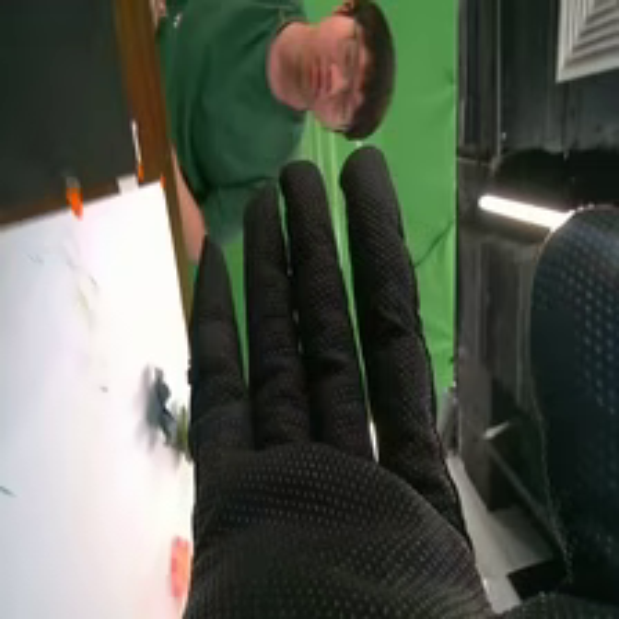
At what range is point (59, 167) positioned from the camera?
0.743 ft

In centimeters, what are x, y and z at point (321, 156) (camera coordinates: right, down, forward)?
(4.0, -36.1, 132.7)

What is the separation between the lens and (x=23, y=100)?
201 mm

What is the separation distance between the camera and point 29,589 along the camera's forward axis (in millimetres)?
173

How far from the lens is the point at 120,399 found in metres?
0.273

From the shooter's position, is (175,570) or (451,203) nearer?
(175,570)

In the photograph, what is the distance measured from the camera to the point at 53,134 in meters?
0.224

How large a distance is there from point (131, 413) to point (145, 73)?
0.265m

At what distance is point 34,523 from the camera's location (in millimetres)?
179

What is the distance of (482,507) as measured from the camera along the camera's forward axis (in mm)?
3298

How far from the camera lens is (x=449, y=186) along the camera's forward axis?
1.573 meters

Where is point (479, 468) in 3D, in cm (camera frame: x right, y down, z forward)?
(184.2, 100.0, 342.2)

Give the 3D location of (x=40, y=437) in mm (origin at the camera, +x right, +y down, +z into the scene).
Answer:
(-166, 45, 188)

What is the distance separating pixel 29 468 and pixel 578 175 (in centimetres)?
287.1

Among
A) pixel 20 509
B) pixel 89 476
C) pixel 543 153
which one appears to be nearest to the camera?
pixel 20 509

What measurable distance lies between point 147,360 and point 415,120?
143.4 cm

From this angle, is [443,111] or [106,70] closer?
[106,70]

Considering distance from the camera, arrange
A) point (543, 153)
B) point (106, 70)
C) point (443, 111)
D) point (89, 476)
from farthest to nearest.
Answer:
point (543, 153)
point (443, 111)
point (106, 70)
point (89, 476)

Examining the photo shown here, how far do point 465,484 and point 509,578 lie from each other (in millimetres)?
996

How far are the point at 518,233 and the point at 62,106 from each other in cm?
296.5

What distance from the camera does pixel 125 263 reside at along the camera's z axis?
0.307 metres

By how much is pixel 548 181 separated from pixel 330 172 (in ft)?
6.481
